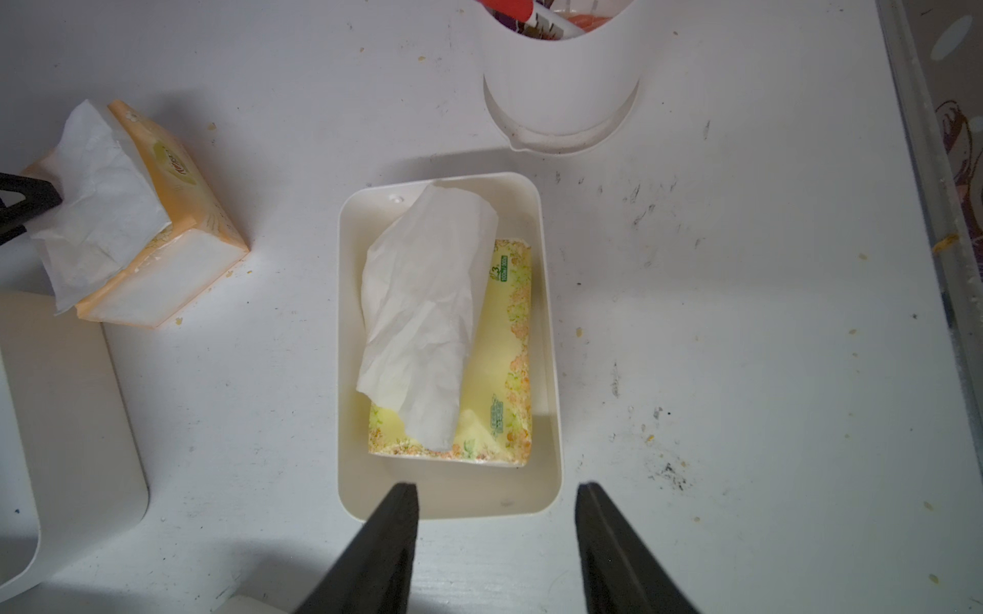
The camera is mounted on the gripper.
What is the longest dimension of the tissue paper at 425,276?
I'd say 123 millimeters.
